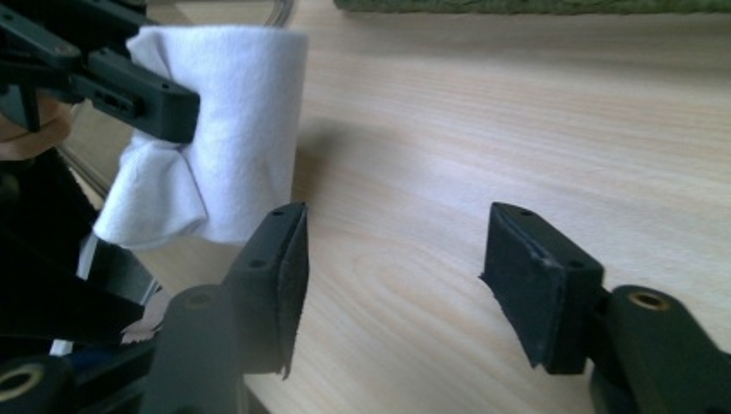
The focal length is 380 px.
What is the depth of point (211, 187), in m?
0.149
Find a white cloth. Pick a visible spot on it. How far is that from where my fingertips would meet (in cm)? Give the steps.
Where the fingertips would meet: at (394, 227), depth: about 11.2 cm
White cloth: at (199, 188), depth: about 15.2 cm
Ahead = object depth - fingertip depth = 15.2 - 11.2 = 4.0 cm
Right of the fingertips: about -7.6 cm
Down from the fingertips: about -1.3 cm
Straight-line distance = sqrt(ahead^2 + right^2 + down^2) = sqrt(4.0^2 + (-7.6)^2 + (-1.3)^2) = 8.7 cm
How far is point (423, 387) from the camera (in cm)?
12.7
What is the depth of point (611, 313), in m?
0.064
